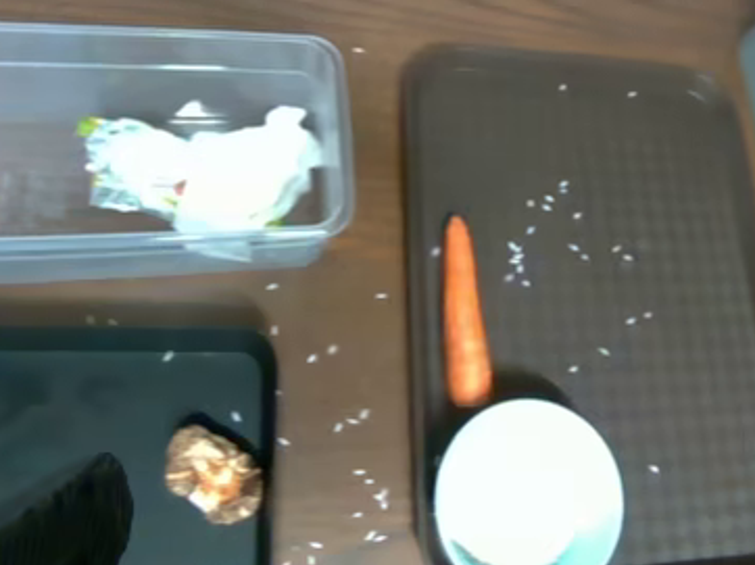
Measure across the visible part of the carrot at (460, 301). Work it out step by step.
Physical span ≈ 13.4 cm
Edge pixels: (451, 218), (472, 404)
Span in the image = √((472 − 451)² + (404 − 218)²) = 187 px
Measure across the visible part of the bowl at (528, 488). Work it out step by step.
Physical span ≈ 12.0 cm
Edge pixels: (434, 504), (622, 504)
Span in the image = 622 − 434 = 188 px
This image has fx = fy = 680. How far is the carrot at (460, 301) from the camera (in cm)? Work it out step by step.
Distance from the camera = focal length × physical span ÷ span in the image = 680 × 13.4 ÷ 187 = 48.7 cm
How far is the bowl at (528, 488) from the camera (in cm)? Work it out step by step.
Distance from the camera = focal length × physical span ÷ span in the image = 680 × 12.0 ÷ 188 = 43.4 cm
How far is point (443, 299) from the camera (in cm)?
47.9
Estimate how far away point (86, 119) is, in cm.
45.8
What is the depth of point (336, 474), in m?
0.439
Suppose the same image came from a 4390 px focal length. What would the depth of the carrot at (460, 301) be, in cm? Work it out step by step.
Distance from the camera = focal length × physical span ÷ span in the image = 4390 × 13.4 ÷ 187 = 314.6 cm
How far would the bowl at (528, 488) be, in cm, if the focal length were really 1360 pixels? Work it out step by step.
Distance from the camera = focal length × physical span ÷ span in the image = 1360 × 12.0 ÷ 188 = 86.8 cm
